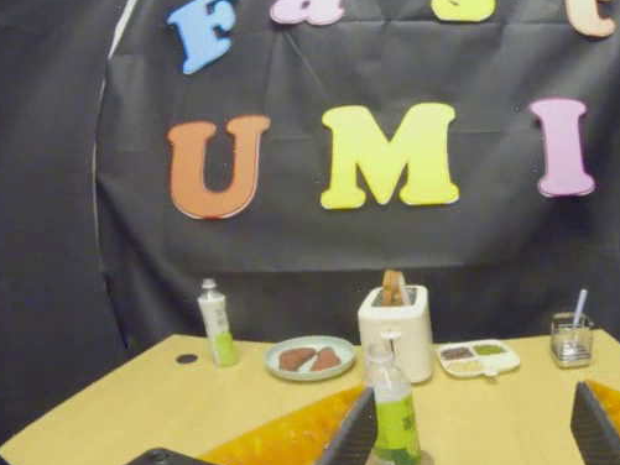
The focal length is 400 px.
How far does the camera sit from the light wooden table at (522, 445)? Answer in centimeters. That's 42.3 cm.
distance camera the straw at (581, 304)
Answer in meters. Looks like 0.665 m.
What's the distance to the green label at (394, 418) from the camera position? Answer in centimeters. Around 41.2 cm.
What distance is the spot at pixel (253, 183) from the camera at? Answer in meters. Close to 1.078 m.
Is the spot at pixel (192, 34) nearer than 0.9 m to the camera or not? no
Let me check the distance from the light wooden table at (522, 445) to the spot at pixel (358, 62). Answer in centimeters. ~107.9 cm
